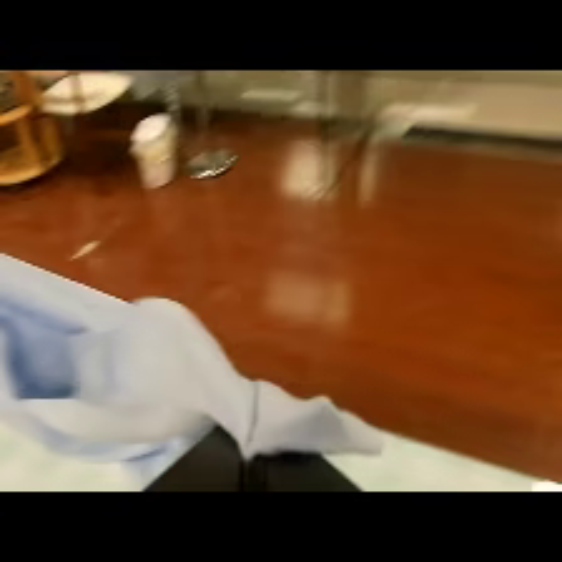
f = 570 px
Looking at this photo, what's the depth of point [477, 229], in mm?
The depth is 1138mm.
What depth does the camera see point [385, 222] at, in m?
I'd say 1.191m.
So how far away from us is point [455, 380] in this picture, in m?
Around 0.873m.
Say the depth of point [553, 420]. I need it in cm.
80.4cm, roughly.
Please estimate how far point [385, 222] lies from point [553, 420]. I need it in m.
approx 0.532m
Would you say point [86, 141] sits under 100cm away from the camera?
no
